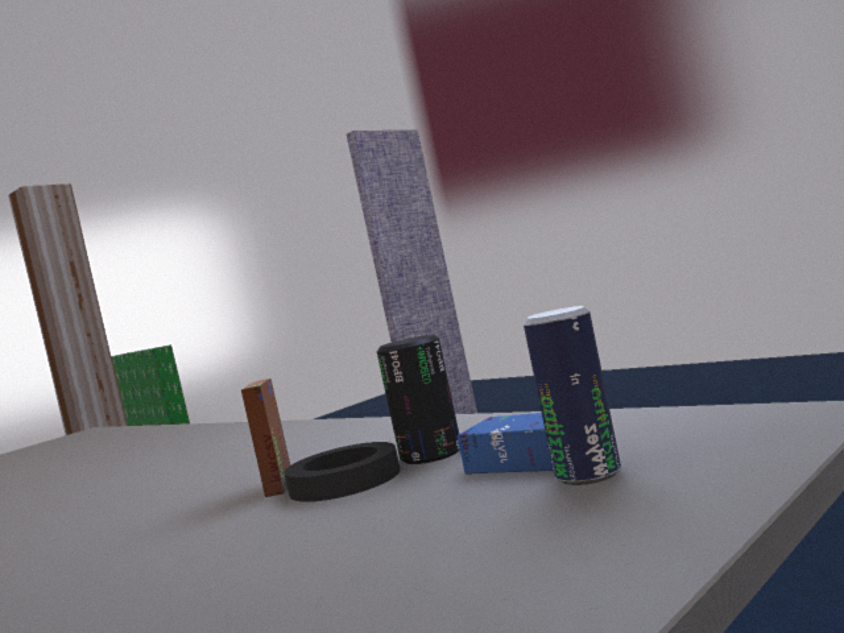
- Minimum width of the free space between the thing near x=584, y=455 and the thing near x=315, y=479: 17.8 centimetres
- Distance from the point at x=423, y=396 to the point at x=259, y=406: 16.4 centimetres
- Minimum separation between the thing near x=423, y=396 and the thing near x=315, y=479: 0.6 centimetres
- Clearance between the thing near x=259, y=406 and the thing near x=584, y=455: 28.9 centimetres
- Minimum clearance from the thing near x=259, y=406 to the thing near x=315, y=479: 0.7 centimetres
